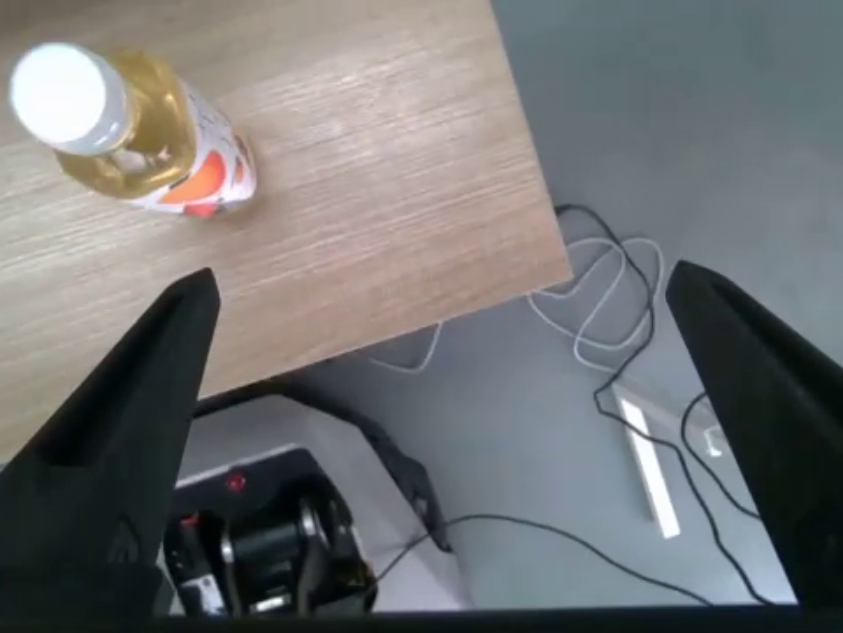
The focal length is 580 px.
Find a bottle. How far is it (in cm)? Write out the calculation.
Location: (144, 143)
Edge pixels: (84, 185), (179, 79)
Span in pixels = √((179 − 84)² + (185 − 79)²) = 142 px
Actual span ≈ 6.3 cm
Distance from the camera = focal length × actual span ÷ span in pixels = 580 × 6.3 ÷ 142 = 25.7 cm
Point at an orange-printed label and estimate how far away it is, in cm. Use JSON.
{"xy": [218, 185], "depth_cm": 32.4}
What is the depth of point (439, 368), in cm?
118.4
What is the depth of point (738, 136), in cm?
114.5
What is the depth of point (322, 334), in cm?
40.7
